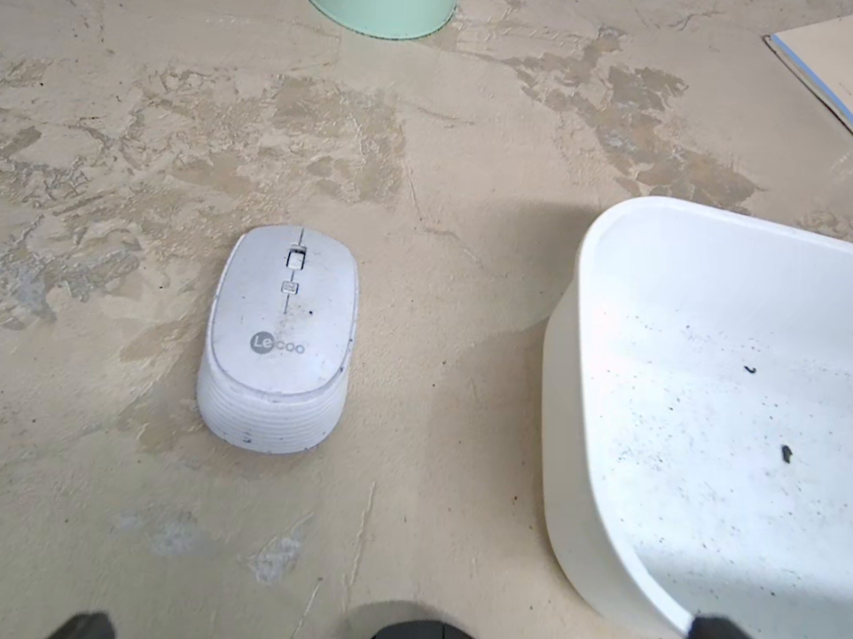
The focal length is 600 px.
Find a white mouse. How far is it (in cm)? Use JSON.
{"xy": [282, 317], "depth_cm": 22.8}
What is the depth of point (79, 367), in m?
0.233
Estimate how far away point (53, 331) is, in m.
0.238
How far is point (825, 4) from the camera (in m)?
0.515
